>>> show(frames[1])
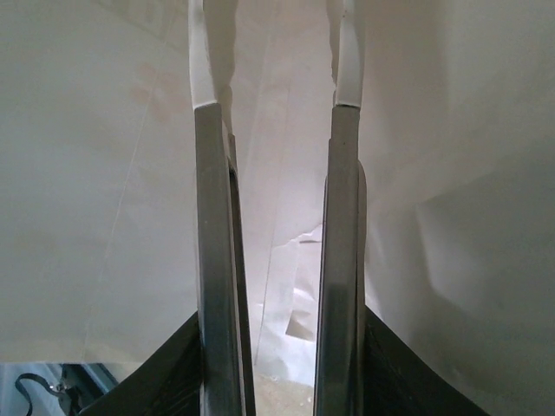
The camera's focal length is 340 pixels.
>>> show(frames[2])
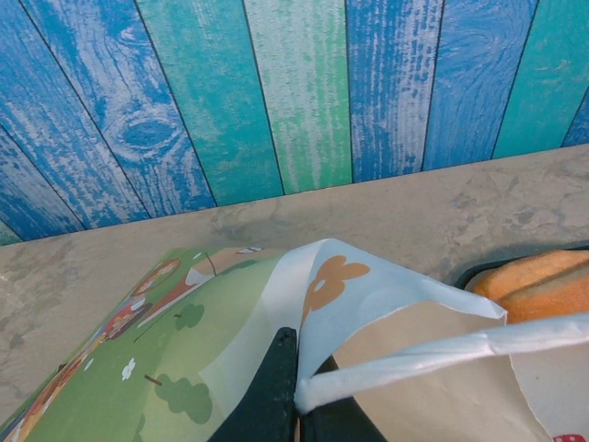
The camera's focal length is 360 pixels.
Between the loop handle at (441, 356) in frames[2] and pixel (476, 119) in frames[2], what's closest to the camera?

The loop handle at (441, 356) in frames[2]

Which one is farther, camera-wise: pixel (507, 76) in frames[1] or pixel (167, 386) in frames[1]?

Pixel (507, 76) in frames[1]

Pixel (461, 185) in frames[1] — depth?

Around 6.7 inches

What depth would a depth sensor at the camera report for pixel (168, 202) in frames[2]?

Around 19.2 inches

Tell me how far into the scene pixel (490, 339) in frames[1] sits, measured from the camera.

Around 6.5 inches

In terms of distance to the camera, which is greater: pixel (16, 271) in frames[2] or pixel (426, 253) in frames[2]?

Pixel (16, 271) in frames[2]

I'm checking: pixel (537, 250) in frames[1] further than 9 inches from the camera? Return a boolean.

False

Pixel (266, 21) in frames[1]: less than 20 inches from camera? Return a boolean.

True

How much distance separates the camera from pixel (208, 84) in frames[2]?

Around 14.9 inches

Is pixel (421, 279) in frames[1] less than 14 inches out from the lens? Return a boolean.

True

